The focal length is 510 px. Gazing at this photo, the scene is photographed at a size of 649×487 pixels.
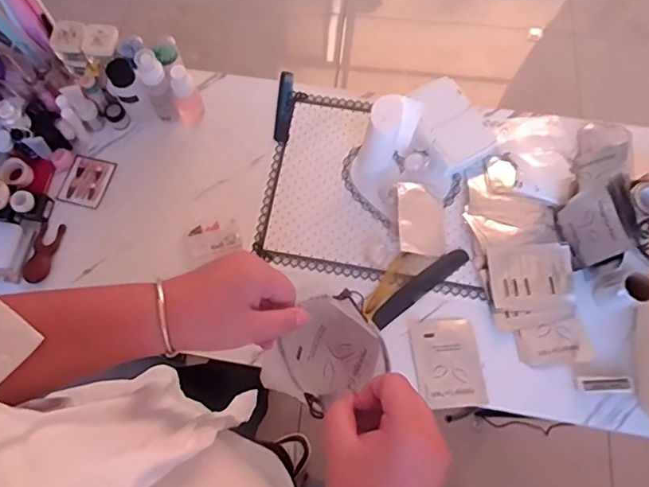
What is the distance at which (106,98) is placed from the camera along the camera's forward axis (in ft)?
2.451

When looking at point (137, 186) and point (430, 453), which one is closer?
point (430, 453)

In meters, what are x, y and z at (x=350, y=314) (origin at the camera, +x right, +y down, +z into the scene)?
(0.022, 0.062, 0.456)

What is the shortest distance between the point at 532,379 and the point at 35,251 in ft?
2.294

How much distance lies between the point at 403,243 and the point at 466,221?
0.330 ft

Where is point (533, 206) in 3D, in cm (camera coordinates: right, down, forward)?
(29.2, -5.4, 73.8)

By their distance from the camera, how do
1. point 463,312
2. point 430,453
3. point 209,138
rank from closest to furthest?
point 430,453 → point 463,312 → point 209,138

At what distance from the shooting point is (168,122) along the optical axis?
77.6cm

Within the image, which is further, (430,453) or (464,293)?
(464,293)

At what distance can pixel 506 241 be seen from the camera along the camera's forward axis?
2.345 ft

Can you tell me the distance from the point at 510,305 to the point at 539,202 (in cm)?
15.6

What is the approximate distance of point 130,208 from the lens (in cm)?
73.8

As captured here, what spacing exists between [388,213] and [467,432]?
2.812ft

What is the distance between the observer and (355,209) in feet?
2.459

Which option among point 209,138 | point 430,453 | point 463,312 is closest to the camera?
point 430,453

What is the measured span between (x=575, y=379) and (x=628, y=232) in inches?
7.65

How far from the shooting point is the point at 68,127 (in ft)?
2.328

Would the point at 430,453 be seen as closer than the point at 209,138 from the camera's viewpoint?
Yes

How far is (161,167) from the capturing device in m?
0.762

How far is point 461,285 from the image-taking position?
72.1cm

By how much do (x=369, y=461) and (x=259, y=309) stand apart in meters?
0.137

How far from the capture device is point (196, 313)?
1.293 ft

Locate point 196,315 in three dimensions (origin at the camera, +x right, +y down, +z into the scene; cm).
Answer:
(-10.1, 5.6, 39.3)
